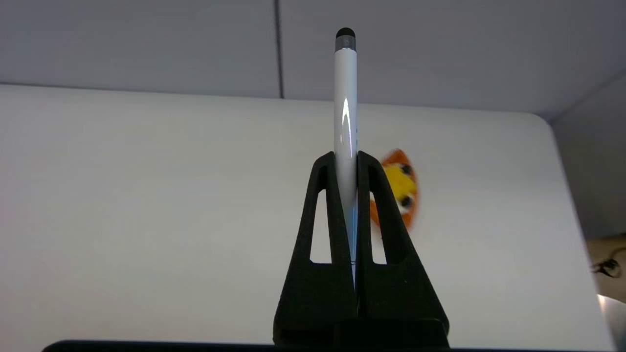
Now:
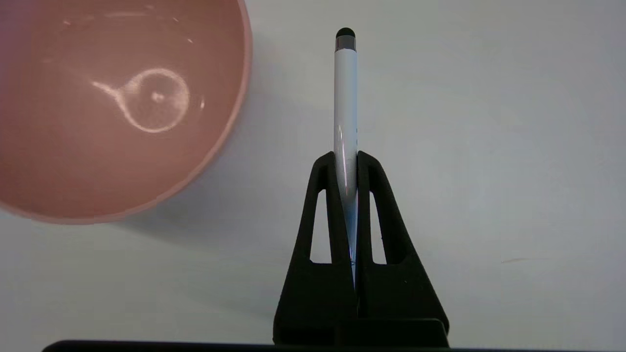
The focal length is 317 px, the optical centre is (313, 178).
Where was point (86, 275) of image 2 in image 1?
out of view
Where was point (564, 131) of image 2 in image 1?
out of view
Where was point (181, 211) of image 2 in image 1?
out of view
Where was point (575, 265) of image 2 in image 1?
out of view
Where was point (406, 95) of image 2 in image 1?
out of view
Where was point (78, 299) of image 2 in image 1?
out of view
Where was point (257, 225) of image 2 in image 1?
out of view
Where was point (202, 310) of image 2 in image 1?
out of view
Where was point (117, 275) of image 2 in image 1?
out of view
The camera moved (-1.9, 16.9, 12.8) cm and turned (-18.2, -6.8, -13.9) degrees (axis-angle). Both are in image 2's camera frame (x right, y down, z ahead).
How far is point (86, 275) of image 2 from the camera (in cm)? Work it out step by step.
In image 1: out of view, so can't triangulate
Estimated depth ≈ 21.5 cm
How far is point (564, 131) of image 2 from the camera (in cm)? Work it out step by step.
In image 1: out of view, so can't triangulate
Estimated depth ≈ 23.5 cm
